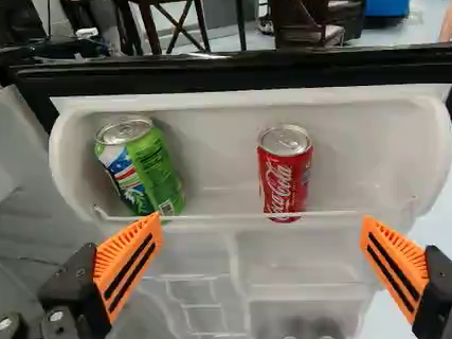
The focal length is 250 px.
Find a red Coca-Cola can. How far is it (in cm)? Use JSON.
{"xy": [285, 171], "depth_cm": 24.4}
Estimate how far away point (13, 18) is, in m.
1.826
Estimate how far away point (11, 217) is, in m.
0.410
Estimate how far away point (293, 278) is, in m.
0.419
